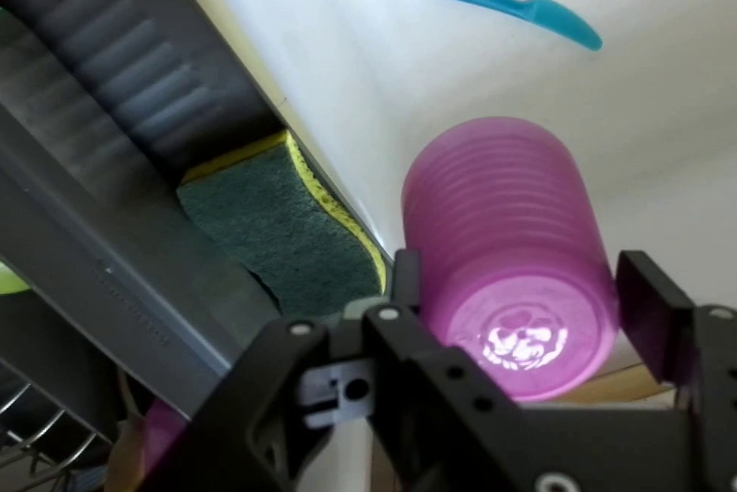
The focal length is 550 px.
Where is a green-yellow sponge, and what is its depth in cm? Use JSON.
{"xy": [282, 227], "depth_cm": 30.8}
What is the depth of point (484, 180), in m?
0.168
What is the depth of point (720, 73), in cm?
51.0
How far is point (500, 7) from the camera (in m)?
0.477
